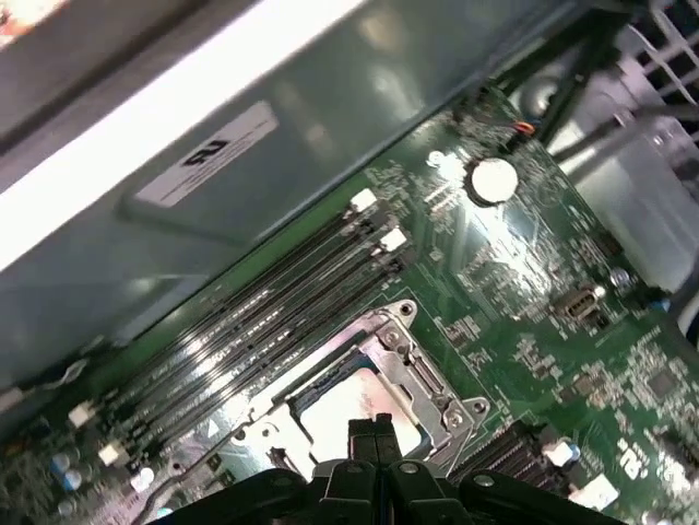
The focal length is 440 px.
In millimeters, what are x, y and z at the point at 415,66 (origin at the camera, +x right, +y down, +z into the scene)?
(20, -58, 125)

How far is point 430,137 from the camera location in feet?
0.65

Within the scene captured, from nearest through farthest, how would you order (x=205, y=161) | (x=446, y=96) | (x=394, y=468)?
1. (x=205, y=161)
2. (x=394, y=468)
3. (x=446, y=96)

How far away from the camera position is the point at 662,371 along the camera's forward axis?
0.20 metres

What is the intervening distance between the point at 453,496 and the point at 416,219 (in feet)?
0.41

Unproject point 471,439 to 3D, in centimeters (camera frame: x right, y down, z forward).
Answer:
(5.6, 7.8, 19.5)

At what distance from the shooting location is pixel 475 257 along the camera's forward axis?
198 mm

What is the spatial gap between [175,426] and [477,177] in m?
0.17

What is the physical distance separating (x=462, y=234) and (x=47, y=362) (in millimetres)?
170

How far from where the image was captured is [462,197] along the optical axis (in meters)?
0.20

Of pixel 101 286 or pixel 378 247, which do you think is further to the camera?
pixel 378 247

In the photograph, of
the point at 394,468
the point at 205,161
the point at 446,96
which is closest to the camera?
the point at 205,161

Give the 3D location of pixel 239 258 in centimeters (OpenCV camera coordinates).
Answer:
(-4.8, -0.4, 19.6)

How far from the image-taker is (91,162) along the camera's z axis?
4.7cm

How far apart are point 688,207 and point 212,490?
0.26m

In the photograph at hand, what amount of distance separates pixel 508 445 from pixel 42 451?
8.29 inches

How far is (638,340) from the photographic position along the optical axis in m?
0.20

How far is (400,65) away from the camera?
114 millimetres

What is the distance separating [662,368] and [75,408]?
0.851ft

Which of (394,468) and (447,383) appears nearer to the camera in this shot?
(394,468)

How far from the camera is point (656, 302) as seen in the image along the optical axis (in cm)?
18.2

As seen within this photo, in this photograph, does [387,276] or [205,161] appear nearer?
[205,161]

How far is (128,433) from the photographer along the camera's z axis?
18.4 cm
